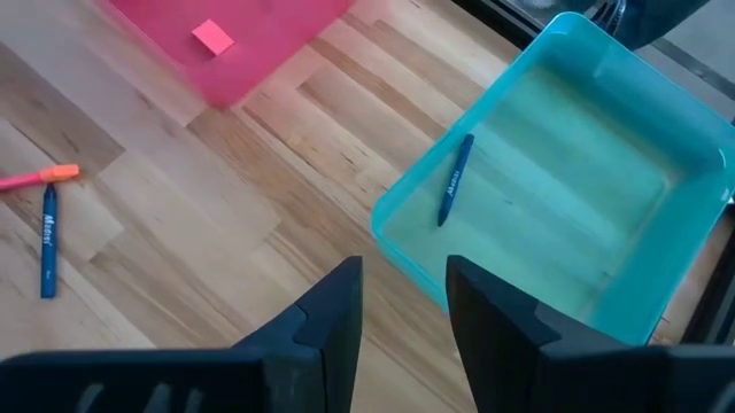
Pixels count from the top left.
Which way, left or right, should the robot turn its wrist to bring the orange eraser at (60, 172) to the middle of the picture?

Left

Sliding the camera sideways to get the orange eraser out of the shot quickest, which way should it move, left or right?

Right

